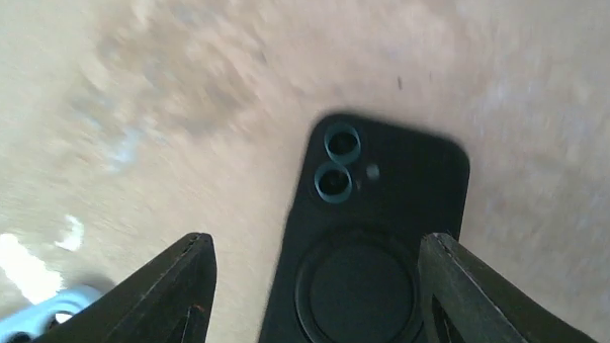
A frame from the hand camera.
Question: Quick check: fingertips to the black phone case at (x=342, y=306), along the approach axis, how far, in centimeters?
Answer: approx. 4.3 centimeters

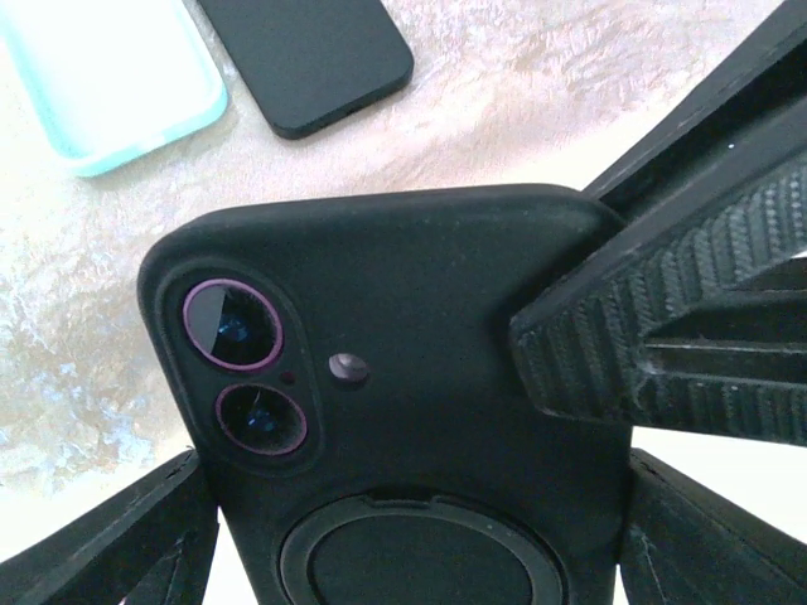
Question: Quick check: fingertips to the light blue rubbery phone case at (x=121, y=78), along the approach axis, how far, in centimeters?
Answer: approx. 15.9 centimeters

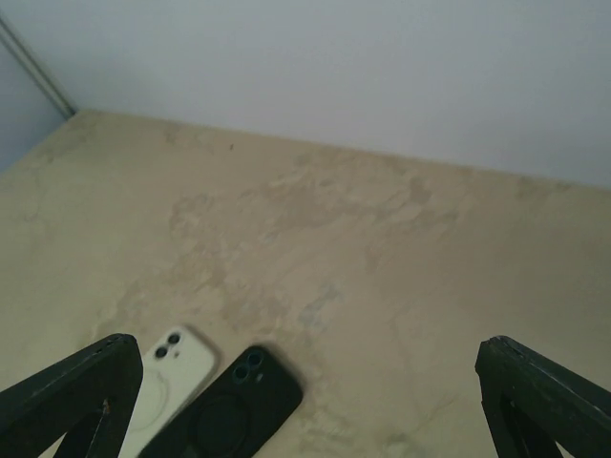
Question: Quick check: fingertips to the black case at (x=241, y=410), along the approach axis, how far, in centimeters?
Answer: approx. 15.8 centimeters

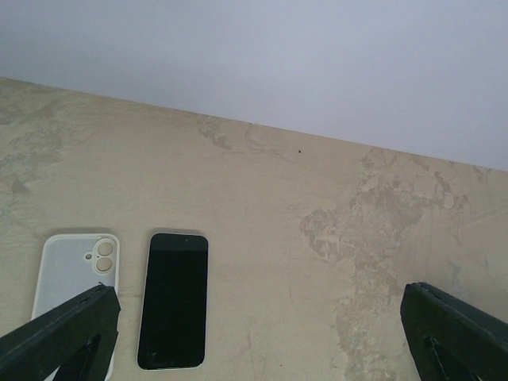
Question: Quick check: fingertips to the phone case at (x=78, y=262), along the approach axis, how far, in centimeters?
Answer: approx. 19.6 centimeters

